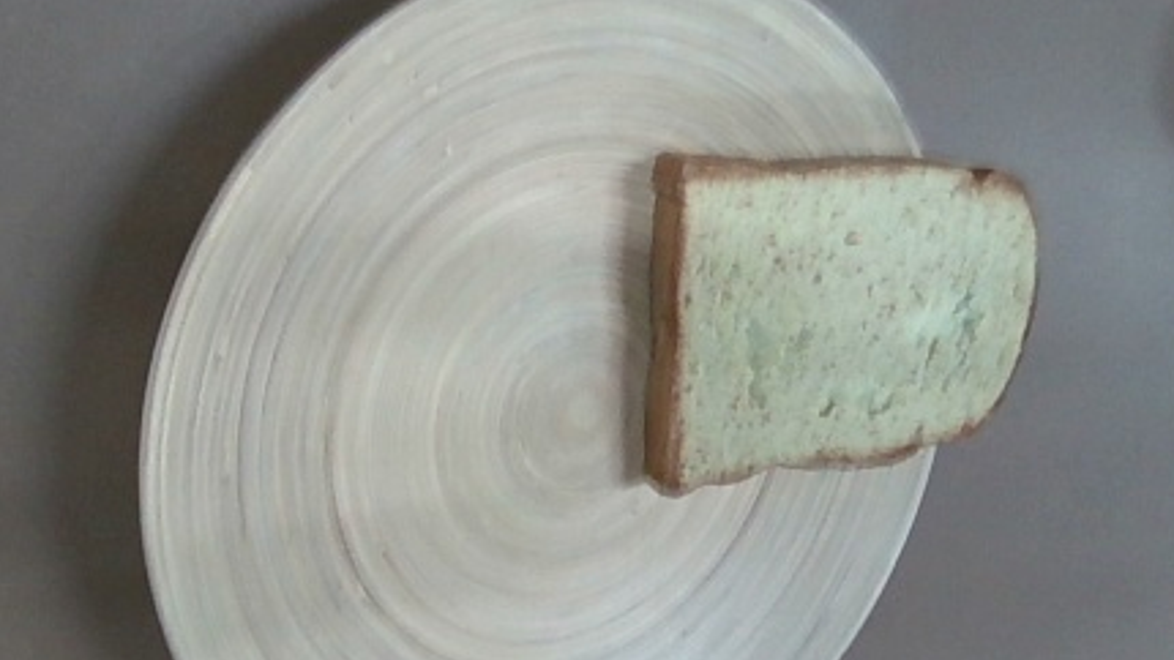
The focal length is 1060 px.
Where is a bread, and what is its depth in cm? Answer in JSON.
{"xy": [842, 304], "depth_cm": 36.5}
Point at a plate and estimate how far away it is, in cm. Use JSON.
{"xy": [484, 653], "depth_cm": 36.8}
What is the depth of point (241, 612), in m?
0.304
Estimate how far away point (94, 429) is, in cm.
30.4
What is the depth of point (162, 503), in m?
0.278
